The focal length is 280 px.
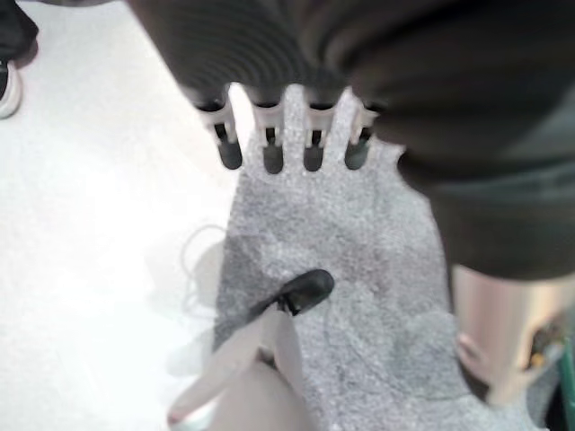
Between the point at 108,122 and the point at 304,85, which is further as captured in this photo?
the point at 108,122

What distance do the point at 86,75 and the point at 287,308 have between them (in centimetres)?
70.1

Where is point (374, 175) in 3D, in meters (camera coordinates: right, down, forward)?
(0.186, -0.126, 0.648)

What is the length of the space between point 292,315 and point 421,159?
0.525 meters

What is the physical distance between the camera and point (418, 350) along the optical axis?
1.945 feet

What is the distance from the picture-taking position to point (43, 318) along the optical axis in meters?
0.572

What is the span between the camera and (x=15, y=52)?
60.0 cm

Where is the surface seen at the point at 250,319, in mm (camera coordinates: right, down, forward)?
(-93, 190, 588)

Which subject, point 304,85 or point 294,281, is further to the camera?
point 294,281

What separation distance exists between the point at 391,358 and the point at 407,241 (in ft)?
0.841

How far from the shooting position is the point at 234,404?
0.186m

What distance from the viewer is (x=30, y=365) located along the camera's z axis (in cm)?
56.0

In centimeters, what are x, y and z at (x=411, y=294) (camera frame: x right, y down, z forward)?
(25.9, 14.2, 61.2)

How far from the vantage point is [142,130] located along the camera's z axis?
2.083ft

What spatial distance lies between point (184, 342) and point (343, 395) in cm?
34.9

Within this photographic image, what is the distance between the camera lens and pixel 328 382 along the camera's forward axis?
1.904ft

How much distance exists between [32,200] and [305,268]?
24.14 inches

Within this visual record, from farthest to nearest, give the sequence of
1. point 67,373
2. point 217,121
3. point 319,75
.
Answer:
point 67,373 > point 217,121 > point 319,75

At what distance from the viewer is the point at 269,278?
603 millimetres

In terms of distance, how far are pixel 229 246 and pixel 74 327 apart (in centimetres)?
35.7

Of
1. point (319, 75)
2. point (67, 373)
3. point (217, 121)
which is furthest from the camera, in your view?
point (67, 373)

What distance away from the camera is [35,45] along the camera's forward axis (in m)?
0.643

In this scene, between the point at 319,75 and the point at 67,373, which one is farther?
the point at 67,373
